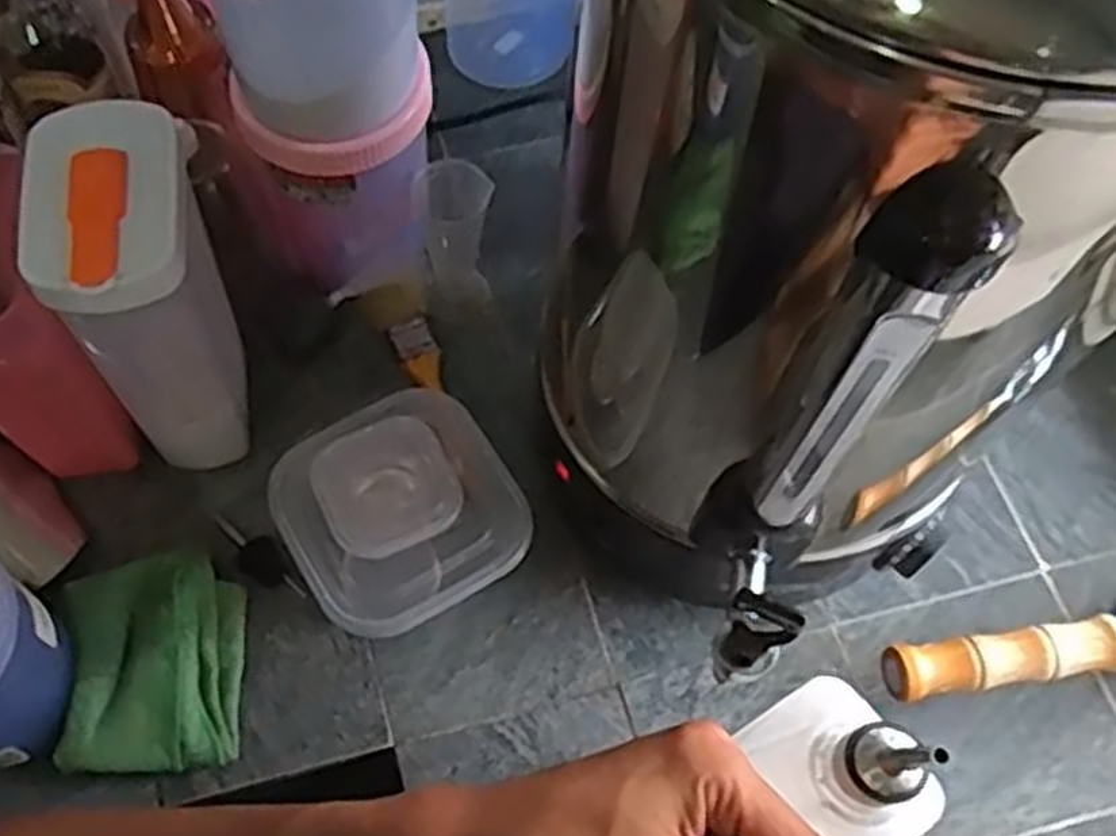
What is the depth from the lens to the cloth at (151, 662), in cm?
66.4
